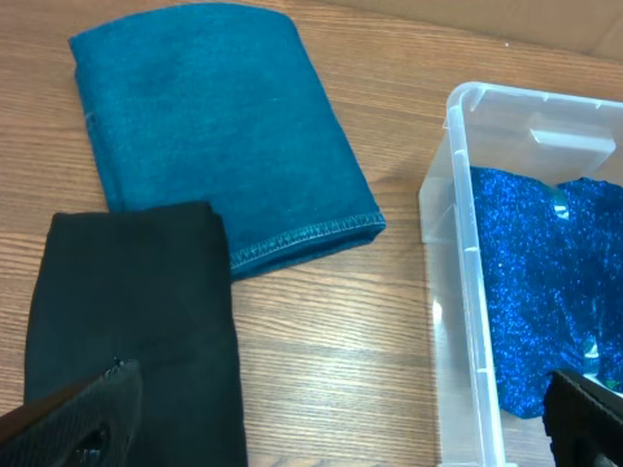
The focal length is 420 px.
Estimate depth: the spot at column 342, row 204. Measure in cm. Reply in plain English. Seen from the camera, the spot at column 342, row 204 lies at a depth of 38.4 centimeters.
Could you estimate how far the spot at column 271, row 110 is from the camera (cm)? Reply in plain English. In this image, the depth of the spot at column 271, row 110 is roughly 40.7 centimeters.
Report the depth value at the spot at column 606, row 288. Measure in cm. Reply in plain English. Measured from the camera, the spot at column 606, row 288 is 36.8 centimeters away.
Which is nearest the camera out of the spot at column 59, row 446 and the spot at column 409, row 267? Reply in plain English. Of the spot at column 409, row 267 and the spot at column 59, row 446, the one nearer the lens is the spot at column 59, row 446.
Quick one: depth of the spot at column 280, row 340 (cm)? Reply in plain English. In camera coordinates, the spot at column 280, row 340 has a depth of 37.7 centimeters.
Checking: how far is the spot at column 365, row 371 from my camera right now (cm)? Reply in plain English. The spot at column 365, row 371 is at a depth of 37.2 centimeters.
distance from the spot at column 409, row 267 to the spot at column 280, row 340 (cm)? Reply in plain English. distance from the spot at column 409, row 267 to the spot at column 280, row 340 is roughly 14.4 centimeters
